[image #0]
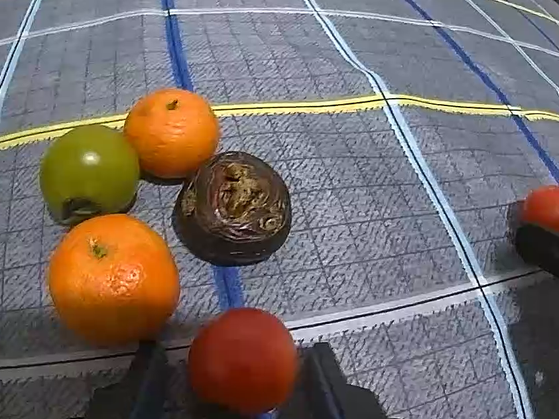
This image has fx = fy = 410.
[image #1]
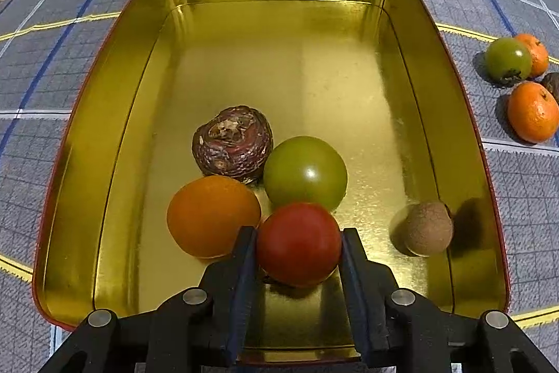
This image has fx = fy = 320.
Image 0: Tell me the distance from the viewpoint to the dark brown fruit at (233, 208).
0.128 metres.
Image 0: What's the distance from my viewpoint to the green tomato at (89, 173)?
0.126 metres.
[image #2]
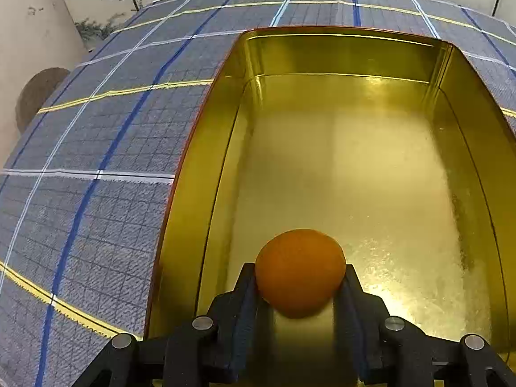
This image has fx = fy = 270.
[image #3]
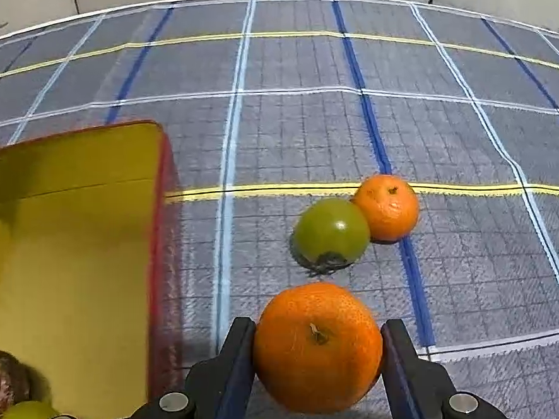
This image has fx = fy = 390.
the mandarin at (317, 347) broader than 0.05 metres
Nope.
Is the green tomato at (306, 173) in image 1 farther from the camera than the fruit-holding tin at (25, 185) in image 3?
Nope.
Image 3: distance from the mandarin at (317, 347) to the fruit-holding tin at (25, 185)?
0.236 metres.
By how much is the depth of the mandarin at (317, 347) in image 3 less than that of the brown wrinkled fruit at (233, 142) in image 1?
0.041 metres.
